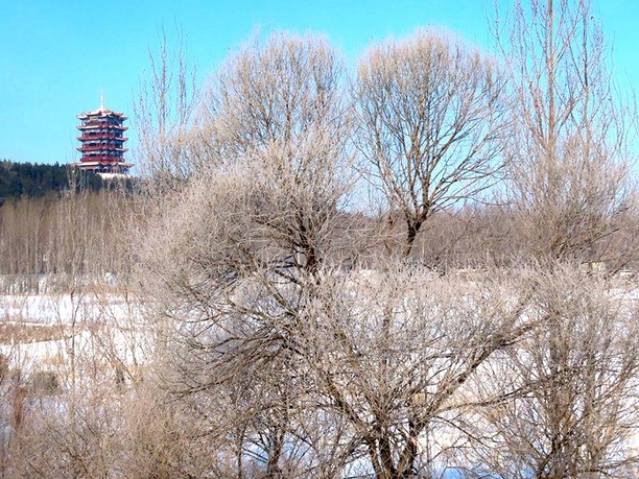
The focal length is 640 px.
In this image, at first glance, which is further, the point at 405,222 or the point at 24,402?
the point at 24,402

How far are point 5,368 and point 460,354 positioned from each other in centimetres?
1282

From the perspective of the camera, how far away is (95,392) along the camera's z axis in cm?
1175

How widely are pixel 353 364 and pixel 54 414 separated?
22.6 ft

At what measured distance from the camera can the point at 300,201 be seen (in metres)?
9.06

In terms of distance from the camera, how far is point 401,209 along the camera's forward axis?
1096cm

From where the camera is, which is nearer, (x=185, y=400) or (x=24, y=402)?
(x=185, y=400)

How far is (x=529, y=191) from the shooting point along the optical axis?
10.1 meters

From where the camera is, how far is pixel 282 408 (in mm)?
9165

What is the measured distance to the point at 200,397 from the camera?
31.4 feet

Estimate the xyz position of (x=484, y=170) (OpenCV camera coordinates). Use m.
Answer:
(2.79, -1.17, 11.14)

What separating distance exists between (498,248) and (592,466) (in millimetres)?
3240

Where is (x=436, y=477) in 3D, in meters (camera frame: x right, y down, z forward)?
(1.70, 3.46, 9.47)

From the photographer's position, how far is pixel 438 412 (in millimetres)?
8413

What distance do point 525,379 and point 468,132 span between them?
4405 millimetres

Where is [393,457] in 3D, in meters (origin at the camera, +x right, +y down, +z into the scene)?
(1.02, 3.06, 9.07)

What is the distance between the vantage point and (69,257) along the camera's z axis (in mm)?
20960

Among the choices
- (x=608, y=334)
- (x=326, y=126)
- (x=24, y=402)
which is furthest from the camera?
(x=24, y=402)

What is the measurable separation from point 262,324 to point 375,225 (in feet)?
7.82

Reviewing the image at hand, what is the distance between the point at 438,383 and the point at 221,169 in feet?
14.2

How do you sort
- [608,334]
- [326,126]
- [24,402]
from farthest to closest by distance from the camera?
[24,402] > [326,126] > [608,334]

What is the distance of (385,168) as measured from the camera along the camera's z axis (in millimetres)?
10964

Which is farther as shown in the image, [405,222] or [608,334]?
[405,222]
